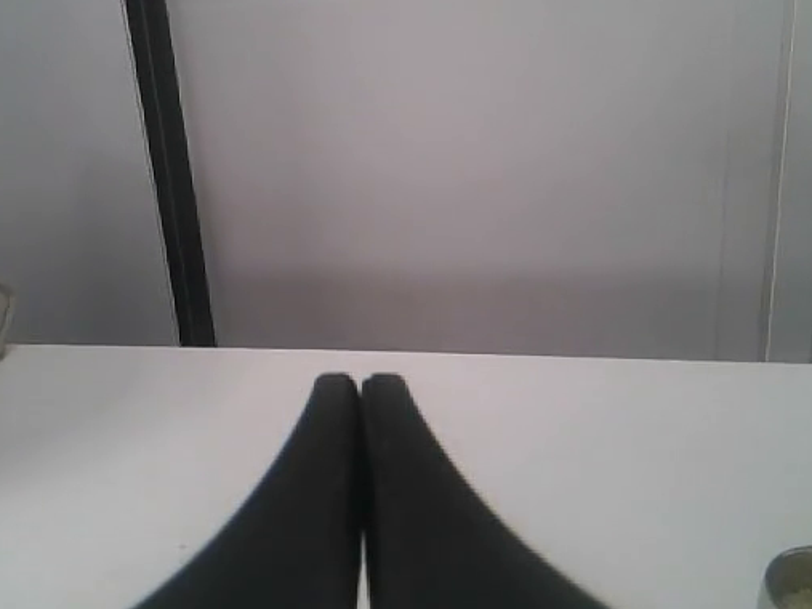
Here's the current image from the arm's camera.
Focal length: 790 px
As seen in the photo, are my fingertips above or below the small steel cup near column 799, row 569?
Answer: In the photo, the fingertips are above the small steel cup near column 799, row 569.
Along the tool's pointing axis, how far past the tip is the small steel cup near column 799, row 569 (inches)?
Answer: I'd say 7.2 inches.
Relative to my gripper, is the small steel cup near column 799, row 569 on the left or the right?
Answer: The small steel cup near column 799, row 569? right.
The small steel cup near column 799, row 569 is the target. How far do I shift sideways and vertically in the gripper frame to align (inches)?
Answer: It's 8.0 inches to the right and 8.0 inches down in the gripper's frame.
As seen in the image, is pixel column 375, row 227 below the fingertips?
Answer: No.
